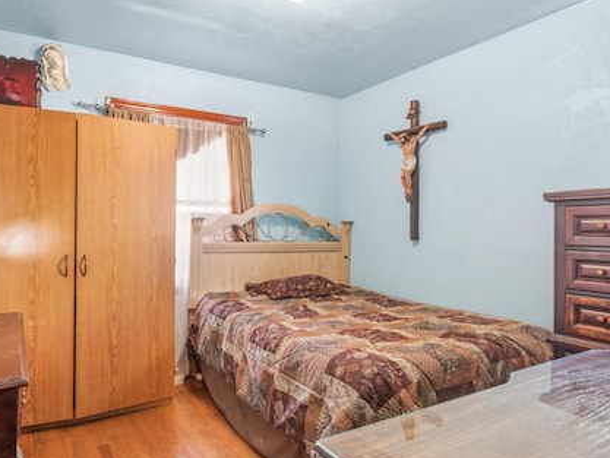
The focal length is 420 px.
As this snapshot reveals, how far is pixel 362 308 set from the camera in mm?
3058

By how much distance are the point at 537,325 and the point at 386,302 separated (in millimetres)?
983

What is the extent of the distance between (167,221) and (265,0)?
147 centimetres

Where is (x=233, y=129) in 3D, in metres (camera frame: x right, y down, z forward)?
(-0.63, -0.85, 3.56)

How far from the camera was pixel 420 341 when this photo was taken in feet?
7.06

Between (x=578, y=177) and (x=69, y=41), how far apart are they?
343 centimetres

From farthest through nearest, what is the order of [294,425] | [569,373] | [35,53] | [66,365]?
1. [35,53]
2. [66,365]
3. [294,425]
4. [569,373]

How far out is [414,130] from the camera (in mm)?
3464

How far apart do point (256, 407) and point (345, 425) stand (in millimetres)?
725

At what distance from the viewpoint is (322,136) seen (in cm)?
422

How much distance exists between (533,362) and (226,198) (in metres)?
2.43

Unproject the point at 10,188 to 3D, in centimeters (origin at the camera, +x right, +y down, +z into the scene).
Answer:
(-165, -23, 218)

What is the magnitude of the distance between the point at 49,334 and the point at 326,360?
163 cm

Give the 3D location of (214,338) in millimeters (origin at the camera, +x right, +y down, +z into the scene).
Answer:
(-618, 736, 2772)

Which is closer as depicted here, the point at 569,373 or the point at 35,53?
the point at 569,373

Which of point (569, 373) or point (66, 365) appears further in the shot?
point (66, 365)

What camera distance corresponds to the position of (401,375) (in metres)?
1.75

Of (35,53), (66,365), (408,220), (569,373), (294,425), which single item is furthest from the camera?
(408,220)

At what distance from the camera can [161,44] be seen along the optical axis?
2922 millimetres

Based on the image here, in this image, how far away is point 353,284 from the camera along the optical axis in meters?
4.12

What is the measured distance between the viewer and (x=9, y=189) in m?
2.18

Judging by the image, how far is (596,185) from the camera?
2560 millimetres
